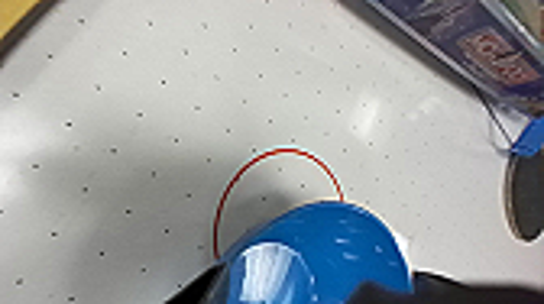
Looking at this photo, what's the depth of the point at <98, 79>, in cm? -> 16.0 cm from the camera.
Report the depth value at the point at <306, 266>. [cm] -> Maybe 19.5 cm.
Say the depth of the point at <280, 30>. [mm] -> Estimated at 225 mm.
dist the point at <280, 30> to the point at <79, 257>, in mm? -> They're about 196 mm apart.
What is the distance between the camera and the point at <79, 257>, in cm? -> 15.3 cm, roughly.
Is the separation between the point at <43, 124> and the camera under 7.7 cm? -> No
